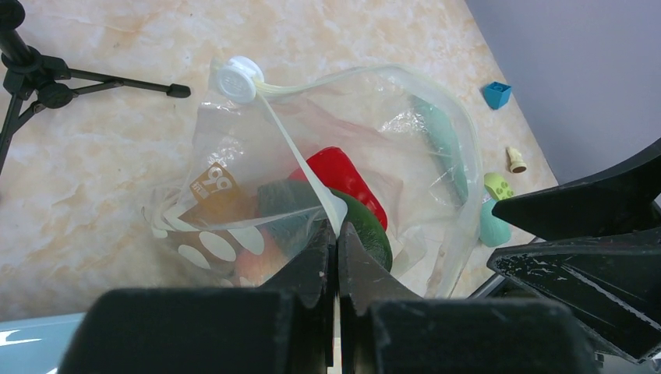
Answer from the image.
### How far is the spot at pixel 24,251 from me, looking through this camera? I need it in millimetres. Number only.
272

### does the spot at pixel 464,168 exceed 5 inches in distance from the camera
Yes.

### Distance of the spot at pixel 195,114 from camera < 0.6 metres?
Yes.

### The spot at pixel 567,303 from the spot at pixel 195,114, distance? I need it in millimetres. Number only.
353

